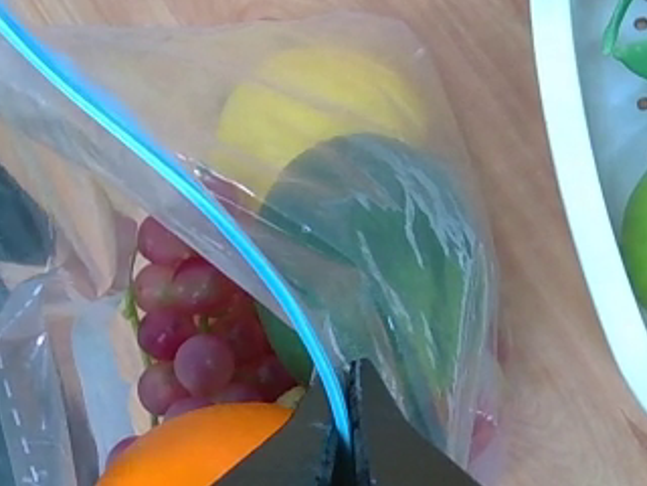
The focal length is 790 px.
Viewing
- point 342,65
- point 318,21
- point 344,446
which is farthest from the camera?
point 318,21

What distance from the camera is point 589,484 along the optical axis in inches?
12.36

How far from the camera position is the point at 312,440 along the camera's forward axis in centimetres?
10.0

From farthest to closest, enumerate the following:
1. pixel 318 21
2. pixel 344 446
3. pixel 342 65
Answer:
pixel 318 21, pixel 342 65, pixel 344 446

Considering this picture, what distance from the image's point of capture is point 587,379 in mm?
316

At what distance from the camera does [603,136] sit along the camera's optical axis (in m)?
0.31

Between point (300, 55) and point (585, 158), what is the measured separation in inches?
5.26

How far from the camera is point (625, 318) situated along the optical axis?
231mm

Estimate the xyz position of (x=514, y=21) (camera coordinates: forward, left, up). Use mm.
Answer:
(329, -80, 93)

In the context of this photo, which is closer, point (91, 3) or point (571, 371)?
point (571, 371)

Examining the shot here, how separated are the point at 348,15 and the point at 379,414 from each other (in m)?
0.26

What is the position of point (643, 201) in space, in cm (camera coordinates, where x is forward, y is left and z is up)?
(26.1, -10.8, 1.4)

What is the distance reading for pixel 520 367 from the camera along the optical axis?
32.1cm

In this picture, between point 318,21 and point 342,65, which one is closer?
point 342,65

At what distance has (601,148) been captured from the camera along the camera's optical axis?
314 mm

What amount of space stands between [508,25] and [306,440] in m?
0.27

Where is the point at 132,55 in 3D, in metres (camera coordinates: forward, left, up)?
(0.337, 0.080, 0.079)

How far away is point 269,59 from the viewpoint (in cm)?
32.2

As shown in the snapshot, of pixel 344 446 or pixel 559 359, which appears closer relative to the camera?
pixel 344 446

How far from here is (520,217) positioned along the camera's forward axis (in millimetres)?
324

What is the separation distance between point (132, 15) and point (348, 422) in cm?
29.6
